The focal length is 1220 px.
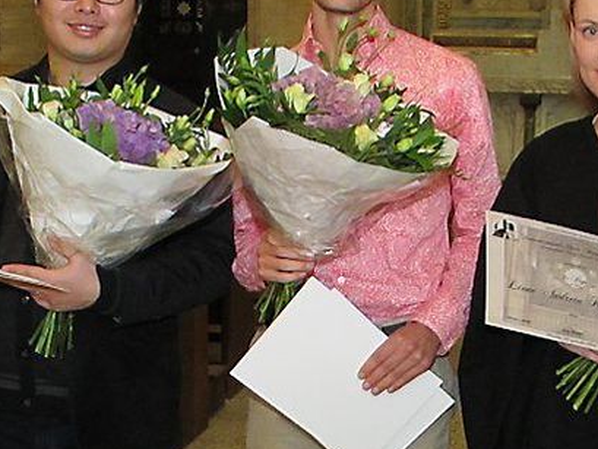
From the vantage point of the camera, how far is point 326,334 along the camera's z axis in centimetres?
211

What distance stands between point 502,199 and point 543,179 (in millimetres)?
84

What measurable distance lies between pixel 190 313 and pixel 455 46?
6.95 metres

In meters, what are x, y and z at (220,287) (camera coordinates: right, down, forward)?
(-0.14, 0.11, 2.21)

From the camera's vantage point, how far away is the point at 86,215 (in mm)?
1952

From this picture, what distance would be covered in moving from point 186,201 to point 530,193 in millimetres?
588

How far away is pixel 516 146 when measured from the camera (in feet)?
33.8

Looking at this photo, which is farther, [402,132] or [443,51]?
[443,51]

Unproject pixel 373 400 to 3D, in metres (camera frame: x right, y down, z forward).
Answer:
(0.13, 0.30, 2.11)

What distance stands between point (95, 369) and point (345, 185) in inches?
24.9

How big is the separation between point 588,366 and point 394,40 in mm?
646

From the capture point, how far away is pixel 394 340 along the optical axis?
209 centimetres

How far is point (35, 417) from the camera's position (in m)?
2.19

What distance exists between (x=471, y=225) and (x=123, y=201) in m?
0.64

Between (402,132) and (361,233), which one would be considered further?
(361,233)

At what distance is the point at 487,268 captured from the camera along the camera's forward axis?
6.27ft

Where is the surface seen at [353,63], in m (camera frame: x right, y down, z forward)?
(0.08, -0.24, 1.87)

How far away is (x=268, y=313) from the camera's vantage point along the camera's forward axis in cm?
220

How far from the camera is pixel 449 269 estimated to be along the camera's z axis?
2.20 m

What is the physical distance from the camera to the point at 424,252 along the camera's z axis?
7.17 feet
